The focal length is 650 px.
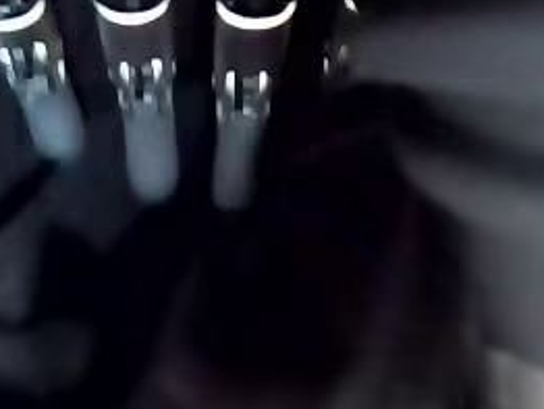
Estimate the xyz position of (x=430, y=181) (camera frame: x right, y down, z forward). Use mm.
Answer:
(14, -2, 62)

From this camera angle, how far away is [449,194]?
6.1 centimetres

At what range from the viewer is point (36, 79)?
127 mm

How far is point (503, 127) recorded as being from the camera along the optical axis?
0.180 feet

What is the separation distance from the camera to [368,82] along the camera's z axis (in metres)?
0.064

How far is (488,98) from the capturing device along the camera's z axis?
53 millimetres

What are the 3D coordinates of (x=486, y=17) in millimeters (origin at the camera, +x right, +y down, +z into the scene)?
(15, -13, 49)

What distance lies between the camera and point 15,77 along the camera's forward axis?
12.4 centimetres

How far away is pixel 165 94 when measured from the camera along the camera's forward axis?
125mm

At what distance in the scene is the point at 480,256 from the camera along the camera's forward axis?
0.209 feet

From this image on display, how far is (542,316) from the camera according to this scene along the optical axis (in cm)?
6.6
